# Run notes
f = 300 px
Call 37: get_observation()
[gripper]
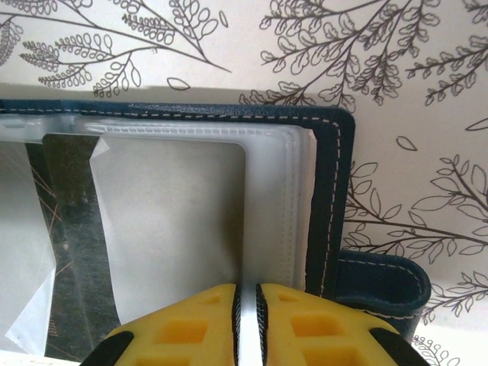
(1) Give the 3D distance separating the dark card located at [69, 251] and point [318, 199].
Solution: 7.8 cm
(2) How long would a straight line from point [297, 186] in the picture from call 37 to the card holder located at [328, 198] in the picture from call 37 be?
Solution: 0.9 cm
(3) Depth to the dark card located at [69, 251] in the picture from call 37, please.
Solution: 9.3 cm
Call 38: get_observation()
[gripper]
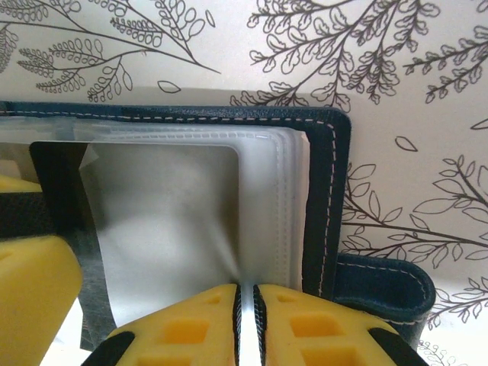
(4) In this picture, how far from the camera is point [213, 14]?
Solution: 6.9 cm
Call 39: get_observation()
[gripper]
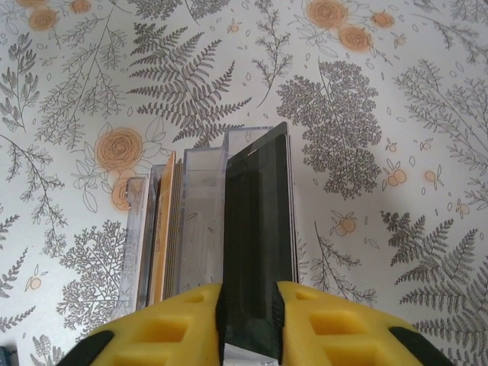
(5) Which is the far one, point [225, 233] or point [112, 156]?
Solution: point [112, 156]
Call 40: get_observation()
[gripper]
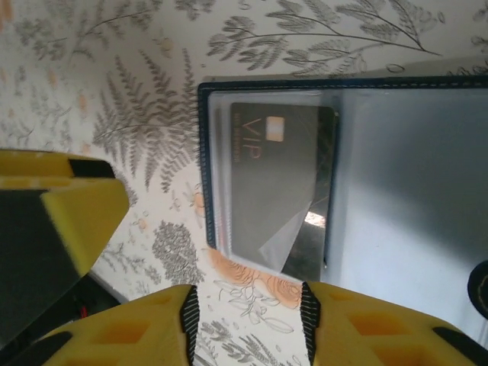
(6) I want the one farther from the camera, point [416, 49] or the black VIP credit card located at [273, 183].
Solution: the black VIP credit card located at [273, 183]
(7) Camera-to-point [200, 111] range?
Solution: 17.0 cm
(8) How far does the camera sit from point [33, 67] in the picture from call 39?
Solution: 27.7 cm
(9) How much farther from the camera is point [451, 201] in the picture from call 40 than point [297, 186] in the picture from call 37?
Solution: 3.1 cm
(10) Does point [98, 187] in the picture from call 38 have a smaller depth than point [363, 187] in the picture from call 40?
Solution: yes
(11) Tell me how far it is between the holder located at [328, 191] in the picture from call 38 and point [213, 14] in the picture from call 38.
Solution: 5.1 cm
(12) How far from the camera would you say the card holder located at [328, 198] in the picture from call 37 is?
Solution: 7.7 cm
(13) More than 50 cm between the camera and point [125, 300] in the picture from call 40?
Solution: no
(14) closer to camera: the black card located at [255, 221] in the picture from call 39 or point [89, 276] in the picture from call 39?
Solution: the black card located at [255, 221] in the picture from call 39
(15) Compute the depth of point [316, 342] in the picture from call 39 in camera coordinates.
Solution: 5.8 cm
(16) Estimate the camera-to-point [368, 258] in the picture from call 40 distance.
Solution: 12.8 cm
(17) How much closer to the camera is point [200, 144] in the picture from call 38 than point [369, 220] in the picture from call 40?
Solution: 4.9 cm
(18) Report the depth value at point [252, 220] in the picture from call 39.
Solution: 13.1 cm
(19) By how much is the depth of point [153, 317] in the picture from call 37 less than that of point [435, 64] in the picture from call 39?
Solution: 20.2 cm
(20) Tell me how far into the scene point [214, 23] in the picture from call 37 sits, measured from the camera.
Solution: 7.3 cm
